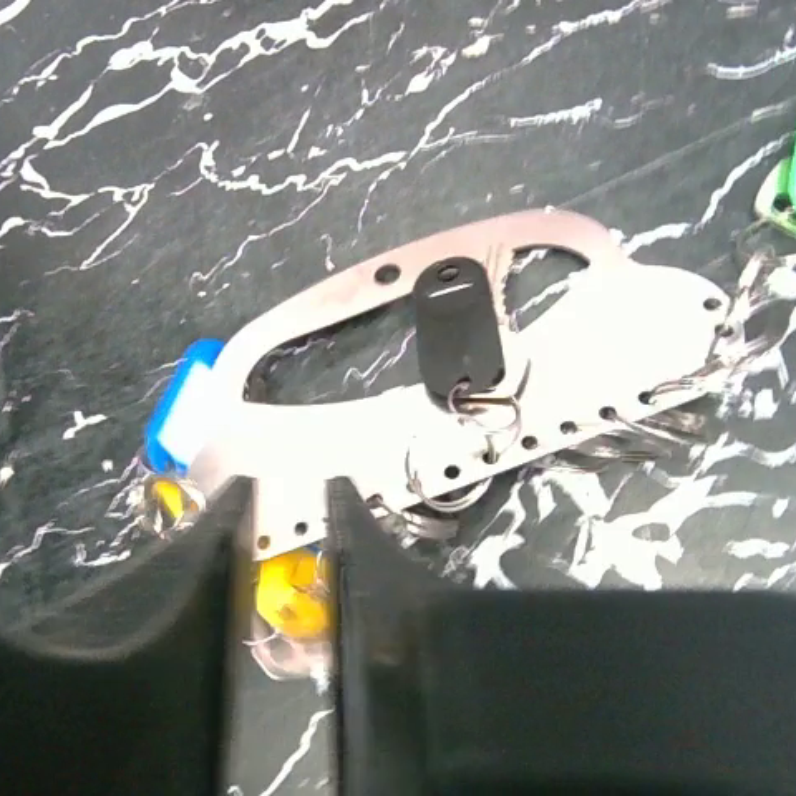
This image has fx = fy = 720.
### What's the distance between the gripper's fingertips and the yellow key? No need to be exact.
Something like 5 cm.

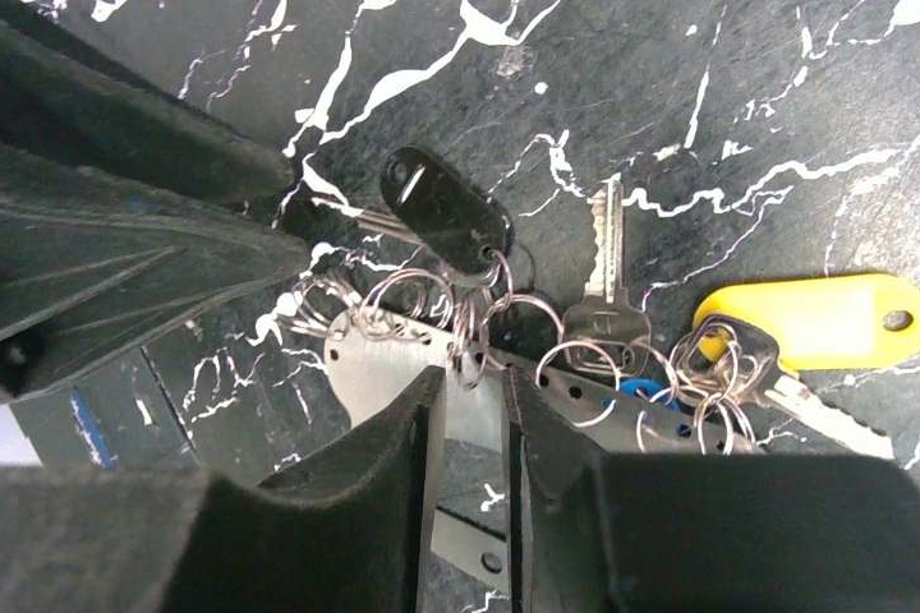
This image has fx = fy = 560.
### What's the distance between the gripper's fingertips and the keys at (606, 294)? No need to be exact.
Something like 4 cm.

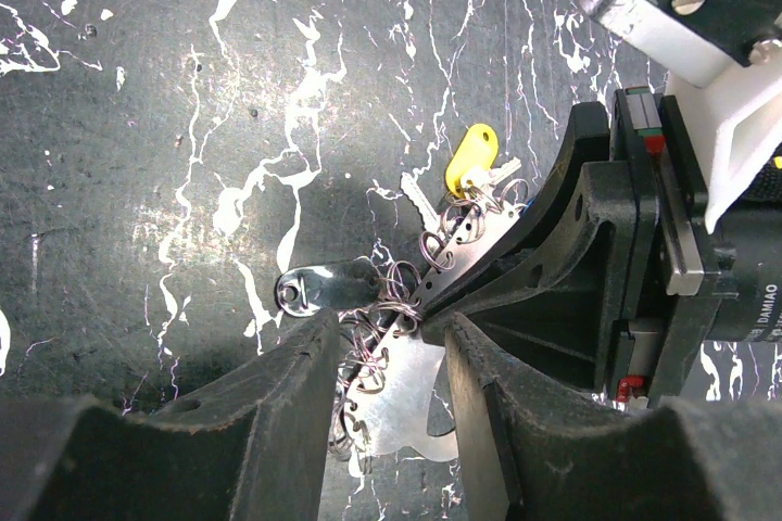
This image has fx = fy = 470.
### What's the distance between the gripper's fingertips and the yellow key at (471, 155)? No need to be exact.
Something like 14 cm.

